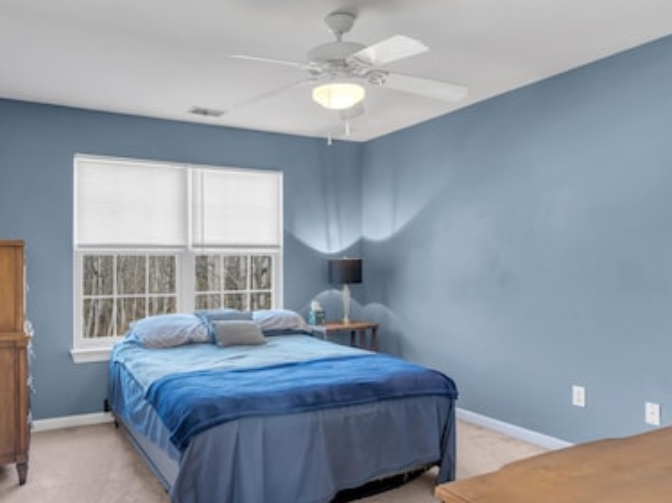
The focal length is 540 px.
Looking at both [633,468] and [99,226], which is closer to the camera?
[633,468]

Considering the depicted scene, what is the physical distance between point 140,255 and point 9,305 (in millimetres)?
1645

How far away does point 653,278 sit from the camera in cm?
342

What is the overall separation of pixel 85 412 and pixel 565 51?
169 inches

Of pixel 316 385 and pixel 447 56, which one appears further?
pixel 447 56

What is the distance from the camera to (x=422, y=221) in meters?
5.00

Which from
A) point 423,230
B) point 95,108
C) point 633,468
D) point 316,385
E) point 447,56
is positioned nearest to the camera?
point 633,468

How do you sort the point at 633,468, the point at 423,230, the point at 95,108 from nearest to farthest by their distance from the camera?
the point at 633,468
the point at 95,108
the point at 423,230

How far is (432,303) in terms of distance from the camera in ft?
16.0

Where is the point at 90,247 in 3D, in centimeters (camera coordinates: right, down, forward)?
(-205, -3, 423)

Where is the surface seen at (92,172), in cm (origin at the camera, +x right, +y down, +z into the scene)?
(-203, -66, 425)

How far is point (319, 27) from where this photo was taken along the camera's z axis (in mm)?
2978

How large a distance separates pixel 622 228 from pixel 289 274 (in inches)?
111

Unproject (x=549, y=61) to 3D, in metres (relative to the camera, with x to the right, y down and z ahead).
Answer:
(1.33, -1.21, 3.68)

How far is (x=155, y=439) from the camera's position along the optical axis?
109 inches

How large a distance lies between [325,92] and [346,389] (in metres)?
1.54

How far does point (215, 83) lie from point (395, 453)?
2.69 metres

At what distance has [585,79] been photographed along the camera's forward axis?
12.4 ft

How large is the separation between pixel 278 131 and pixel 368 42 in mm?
2047

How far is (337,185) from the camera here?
560 cm

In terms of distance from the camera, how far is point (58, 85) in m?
3.63

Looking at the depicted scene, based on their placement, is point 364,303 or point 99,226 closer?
point 99,226

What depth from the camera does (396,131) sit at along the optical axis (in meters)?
5.28
